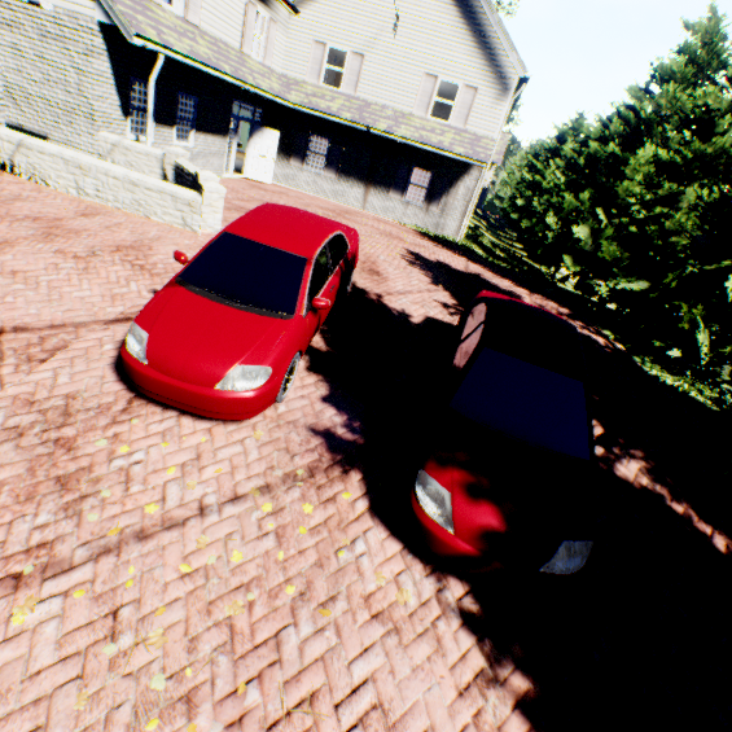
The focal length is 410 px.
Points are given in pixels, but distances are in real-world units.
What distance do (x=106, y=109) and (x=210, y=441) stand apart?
1091 cm

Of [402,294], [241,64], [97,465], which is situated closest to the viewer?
[97,465]

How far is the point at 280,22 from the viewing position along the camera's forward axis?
16.6 metres

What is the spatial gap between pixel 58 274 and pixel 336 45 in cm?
1666

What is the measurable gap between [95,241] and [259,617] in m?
6.87

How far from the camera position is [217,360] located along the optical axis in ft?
15.3

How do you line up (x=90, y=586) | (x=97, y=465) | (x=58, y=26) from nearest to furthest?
(x=90, y=586), (x=97, y=465), (x=58, y=26)

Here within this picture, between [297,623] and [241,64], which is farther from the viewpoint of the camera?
[241,64]

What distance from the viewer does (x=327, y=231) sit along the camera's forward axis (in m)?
6.45

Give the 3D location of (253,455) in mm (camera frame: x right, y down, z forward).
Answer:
(-1291, 1016, 4847)

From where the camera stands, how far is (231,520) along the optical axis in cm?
420

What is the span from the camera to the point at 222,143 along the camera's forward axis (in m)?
15.9

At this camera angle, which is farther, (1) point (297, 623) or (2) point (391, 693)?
(1) point (297, 623)

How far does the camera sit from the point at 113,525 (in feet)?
12.8

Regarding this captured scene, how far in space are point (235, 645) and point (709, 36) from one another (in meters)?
24.7

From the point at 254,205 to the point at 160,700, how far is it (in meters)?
12.3

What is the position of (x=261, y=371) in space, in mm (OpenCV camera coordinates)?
(-1199, 50, 4784)

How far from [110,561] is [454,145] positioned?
59.1 ft

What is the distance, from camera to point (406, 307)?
8.63 m

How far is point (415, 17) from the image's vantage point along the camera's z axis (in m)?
16.1

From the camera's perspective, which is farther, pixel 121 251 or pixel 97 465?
pixel 121 251

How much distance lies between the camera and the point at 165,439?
15.6 feet

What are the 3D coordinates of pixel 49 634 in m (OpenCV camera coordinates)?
(-2.33, 1.97, 3.21)
